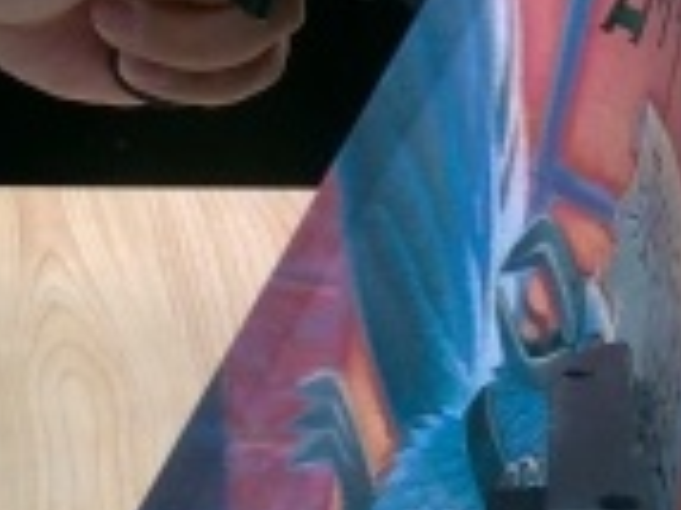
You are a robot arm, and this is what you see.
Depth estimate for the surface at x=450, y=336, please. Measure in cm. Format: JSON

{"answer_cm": 15.7}

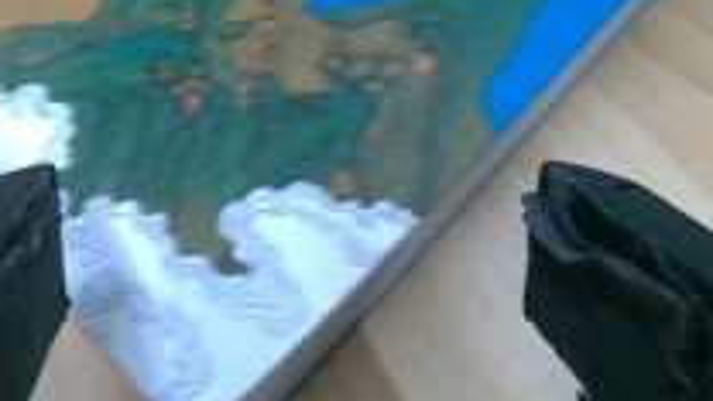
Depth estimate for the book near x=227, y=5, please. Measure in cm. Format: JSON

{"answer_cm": 12.8}

